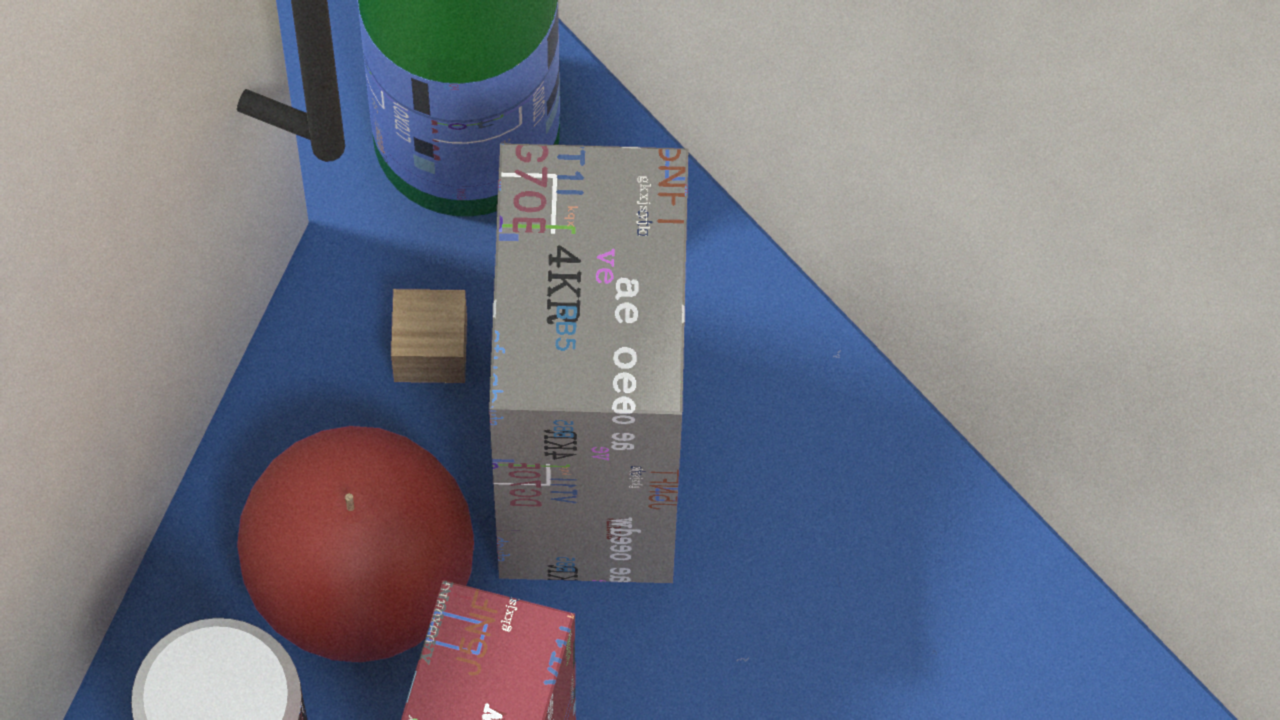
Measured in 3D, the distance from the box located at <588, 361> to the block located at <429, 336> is 0.16 metres.
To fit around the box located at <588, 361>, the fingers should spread 0.06 metres.
